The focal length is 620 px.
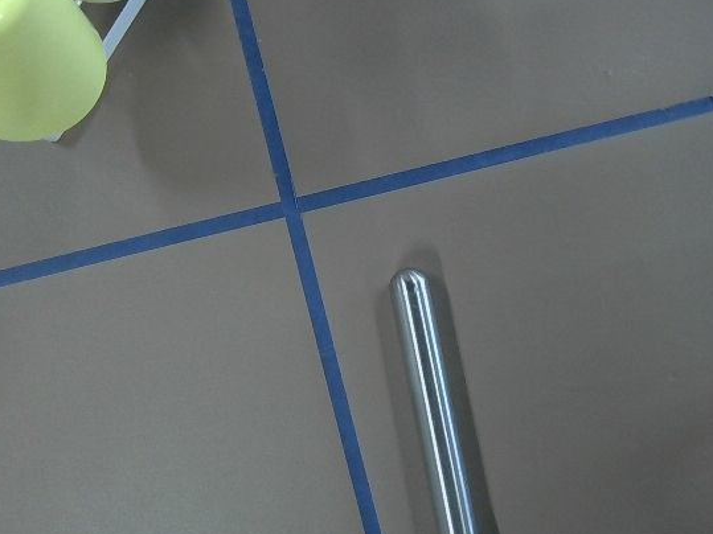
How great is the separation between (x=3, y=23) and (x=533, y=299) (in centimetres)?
30.1

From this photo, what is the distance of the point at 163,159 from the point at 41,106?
4.00 inches

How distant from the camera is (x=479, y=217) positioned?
0.372 m

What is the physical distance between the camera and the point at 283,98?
0.368 metres

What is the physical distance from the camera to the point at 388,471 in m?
0.383

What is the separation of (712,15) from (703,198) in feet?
0.361

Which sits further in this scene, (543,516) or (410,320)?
(543,516)

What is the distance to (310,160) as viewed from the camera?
370mm

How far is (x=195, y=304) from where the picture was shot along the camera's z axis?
377 millimetres

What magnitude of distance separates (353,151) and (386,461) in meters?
0.192

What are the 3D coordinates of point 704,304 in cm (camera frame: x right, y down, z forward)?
(21.4, 2.3, 37.4)

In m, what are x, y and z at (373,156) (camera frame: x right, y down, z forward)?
(0.010, -0.067, 0.370)

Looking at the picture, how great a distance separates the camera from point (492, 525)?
385 mm

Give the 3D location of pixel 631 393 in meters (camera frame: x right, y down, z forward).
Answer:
(0.170, 0.078, 0.378)

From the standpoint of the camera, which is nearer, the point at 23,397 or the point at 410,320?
the point at 410,320

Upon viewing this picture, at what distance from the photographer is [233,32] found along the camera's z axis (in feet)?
1.199

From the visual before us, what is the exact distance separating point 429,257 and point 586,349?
11.3 cm

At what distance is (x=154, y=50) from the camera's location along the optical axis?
14.43 inches

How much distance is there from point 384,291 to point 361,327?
0.026m

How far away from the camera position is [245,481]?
0.384 m
